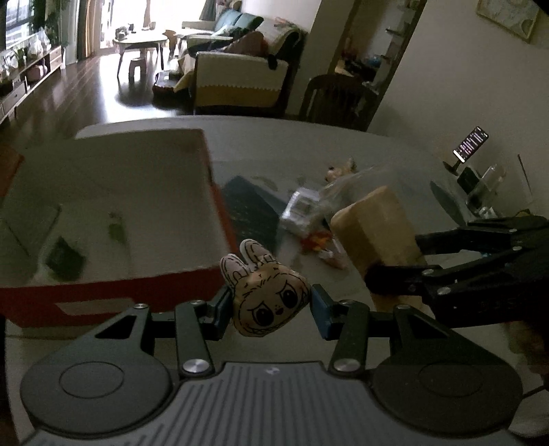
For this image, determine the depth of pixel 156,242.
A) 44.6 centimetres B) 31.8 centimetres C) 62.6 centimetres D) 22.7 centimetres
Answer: B)
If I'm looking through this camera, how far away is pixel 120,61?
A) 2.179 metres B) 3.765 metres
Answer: A)
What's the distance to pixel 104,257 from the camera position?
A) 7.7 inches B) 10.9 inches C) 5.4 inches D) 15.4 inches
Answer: B)
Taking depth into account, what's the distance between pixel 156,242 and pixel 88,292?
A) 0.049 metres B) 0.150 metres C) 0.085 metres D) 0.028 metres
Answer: B)
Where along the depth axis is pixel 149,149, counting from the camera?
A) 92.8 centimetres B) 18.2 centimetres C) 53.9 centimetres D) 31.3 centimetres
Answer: D)
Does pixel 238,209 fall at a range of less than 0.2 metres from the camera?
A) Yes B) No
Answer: B)
